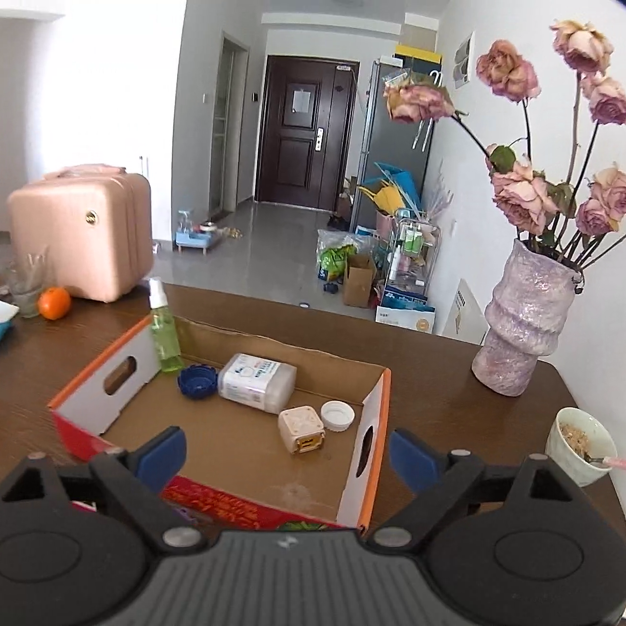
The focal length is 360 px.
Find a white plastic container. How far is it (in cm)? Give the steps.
Position in the image: (256, 383)
Opposite edges: (219, 373), (292, 392)
Apparent size = sqrt((292 - 219)^2 + (392 - 373)^2) = 75 px
True size: about 9.3 cm
Depth = focal length * true size / apparent size = 360 * 9.3 / 75 = 44.6 cm
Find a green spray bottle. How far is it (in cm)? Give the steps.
Position in the image: (164, 332)
Opposite edges: (153, 278), (172, 372)
Apparent size = sqrt((172 - 153)^2 + (372 - 278)^2) = 96 px
True size: about 13.3 cm
Depth = focal length * true size / apparent size = 360 * 13.3 / 96 = 49.9 cm
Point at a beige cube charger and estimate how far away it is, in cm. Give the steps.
Position in the image: (302, 430)
Opposite edges: (295, 407), (308, 452)
Apparent size = sqrt((308 - 295)^2 + (452 - 407)^2) = 47 px
True size: about 5.3 cm
Depth = focal length * true size / apparent size = 360 * 5.3 / 47 = 40.6 cm
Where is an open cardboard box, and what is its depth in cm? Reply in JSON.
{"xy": [95, 385], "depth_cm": 37.4}
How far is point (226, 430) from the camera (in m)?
0.41
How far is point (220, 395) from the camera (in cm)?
45.2
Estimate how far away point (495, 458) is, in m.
0.41
